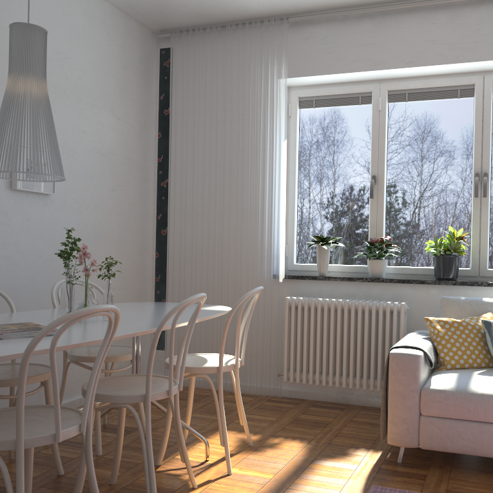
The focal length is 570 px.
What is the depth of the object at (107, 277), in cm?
260.4
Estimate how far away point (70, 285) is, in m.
2.468
